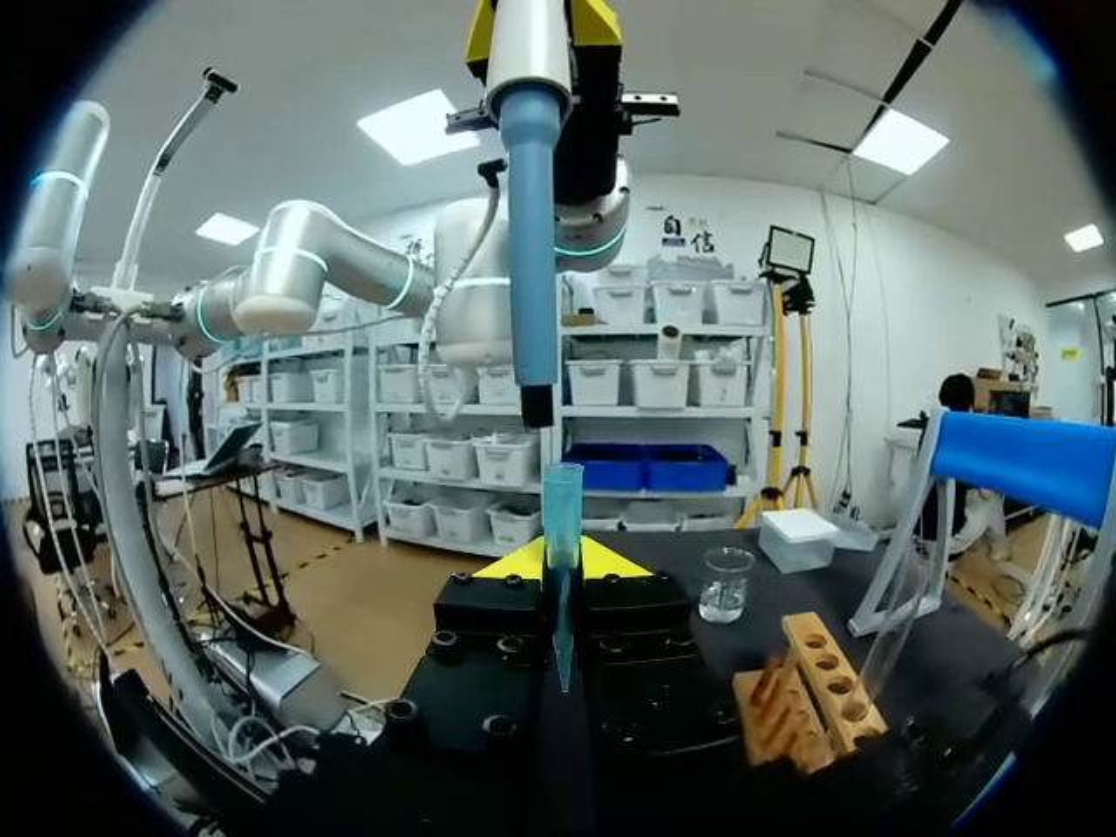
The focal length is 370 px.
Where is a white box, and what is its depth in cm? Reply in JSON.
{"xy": [595, 379], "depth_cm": 188.7}
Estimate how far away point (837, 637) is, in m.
0.278
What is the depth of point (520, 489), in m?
1.918
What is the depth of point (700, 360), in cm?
174.3
